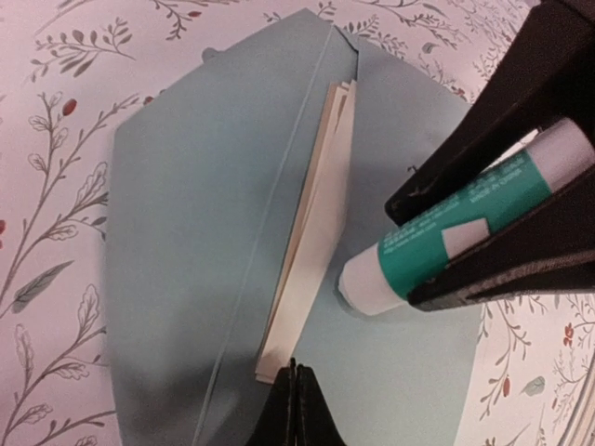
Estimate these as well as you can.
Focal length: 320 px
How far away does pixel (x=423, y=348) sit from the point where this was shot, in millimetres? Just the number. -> 114
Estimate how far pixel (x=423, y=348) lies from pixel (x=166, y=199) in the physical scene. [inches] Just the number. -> 4.5
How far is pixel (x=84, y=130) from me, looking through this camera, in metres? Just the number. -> 0.099
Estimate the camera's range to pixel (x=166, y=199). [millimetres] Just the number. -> 101
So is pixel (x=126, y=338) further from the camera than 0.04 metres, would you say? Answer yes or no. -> yes
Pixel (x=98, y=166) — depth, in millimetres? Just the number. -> 97
